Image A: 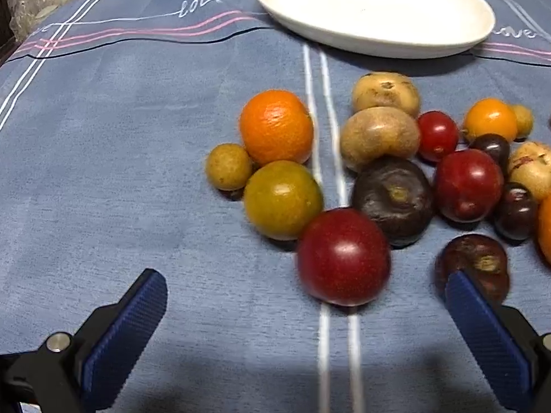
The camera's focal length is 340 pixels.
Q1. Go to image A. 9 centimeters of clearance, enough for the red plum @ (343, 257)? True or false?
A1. True.

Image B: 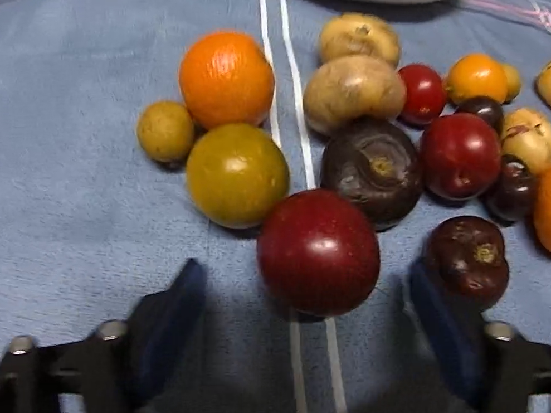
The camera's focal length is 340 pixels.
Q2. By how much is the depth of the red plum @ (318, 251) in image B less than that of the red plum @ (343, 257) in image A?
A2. 3.2 centimeters.

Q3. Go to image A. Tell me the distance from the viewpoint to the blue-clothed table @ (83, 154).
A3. Approx. 20.6 centimeters.

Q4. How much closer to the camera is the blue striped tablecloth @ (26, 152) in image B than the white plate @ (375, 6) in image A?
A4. 21.1 centimeters.

